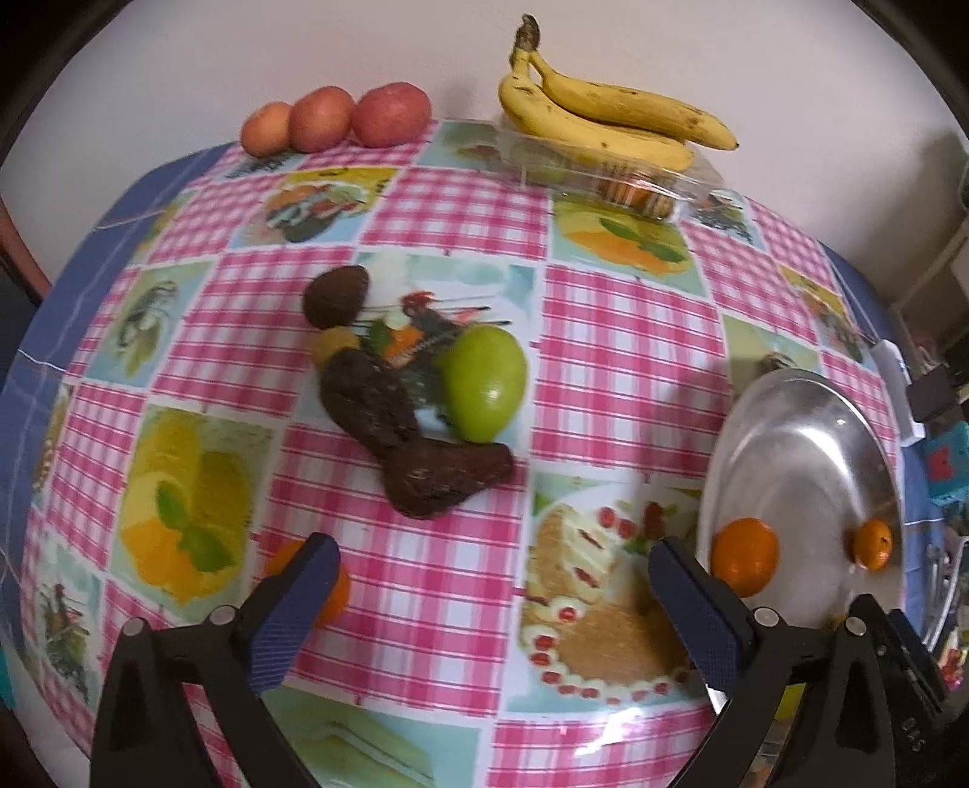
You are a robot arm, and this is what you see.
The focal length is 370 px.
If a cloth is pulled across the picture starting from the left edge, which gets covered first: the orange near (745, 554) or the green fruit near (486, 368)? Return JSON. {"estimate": "the green fruit"}
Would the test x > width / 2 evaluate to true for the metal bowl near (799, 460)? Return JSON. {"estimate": "yes"}
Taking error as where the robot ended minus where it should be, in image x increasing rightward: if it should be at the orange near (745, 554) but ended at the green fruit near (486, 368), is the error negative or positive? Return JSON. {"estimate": "negative"}
